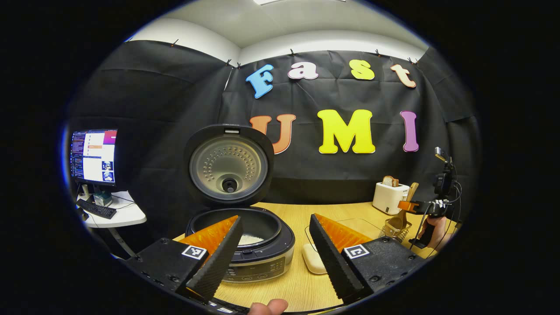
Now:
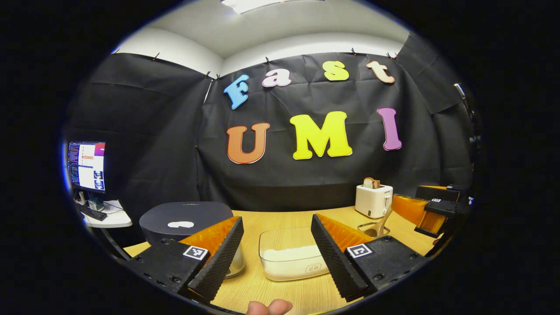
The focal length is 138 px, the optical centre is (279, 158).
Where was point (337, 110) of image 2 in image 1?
[364, 108]
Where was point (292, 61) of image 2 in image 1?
[318, 55]
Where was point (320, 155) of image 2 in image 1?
[345, 150]
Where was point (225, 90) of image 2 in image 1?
[248, 79]
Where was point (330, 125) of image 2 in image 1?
[356, 122]
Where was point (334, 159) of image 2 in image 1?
[358, 156]
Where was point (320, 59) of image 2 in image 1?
[346, 57]
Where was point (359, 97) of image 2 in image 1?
[384, 98]
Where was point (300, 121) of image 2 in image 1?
[327, 115]
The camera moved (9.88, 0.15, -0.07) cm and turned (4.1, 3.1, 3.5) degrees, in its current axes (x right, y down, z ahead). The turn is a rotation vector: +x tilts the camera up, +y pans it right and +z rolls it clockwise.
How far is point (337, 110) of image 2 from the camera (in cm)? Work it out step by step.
Match in image 1: (364, 108)
Lens distortion: too large to triangulate
Depth by eye ≈ 67.4 cm
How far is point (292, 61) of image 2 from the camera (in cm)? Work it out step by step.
Match in image 1: (318, 55)
Lens distortion: too large to triangulate
Depth by eye ≈ 79.8 cm
